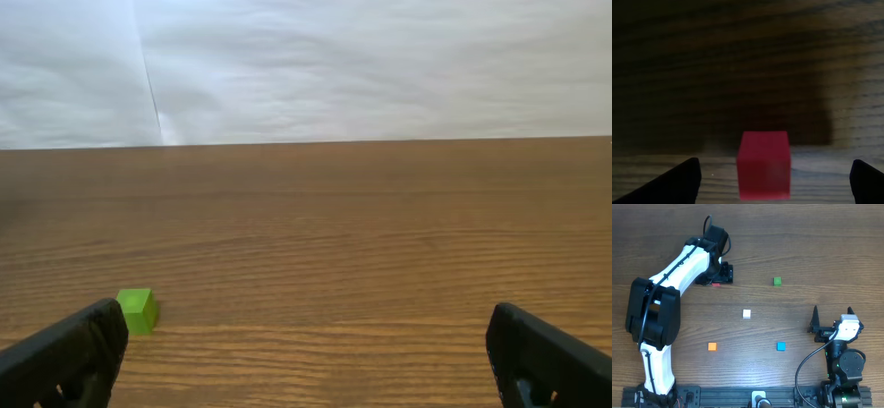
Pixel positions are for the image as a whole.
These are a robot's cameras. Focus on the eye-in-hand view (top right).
Operator: My fingers need to get to the small pinkish-red plastic cube located at <764, 164>. Left or right, up or down, forward or back, by how much each?
Robot: left 0.1 inches, up 0.6 inches, back 0.5 inches
